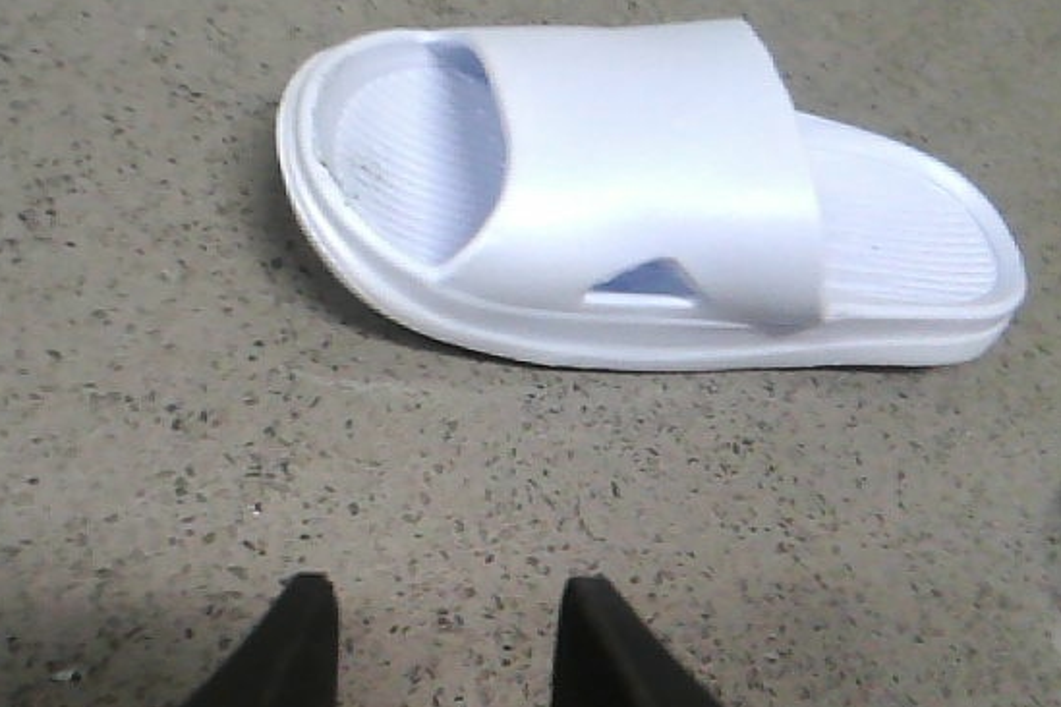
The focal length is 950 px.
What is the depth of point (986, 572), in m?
0.27
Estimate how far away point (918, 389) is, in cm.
30.1
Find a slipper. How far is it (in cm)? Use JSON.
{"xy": [559, 197], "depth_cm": 21.6}
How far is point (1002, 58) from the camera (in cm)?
43.7
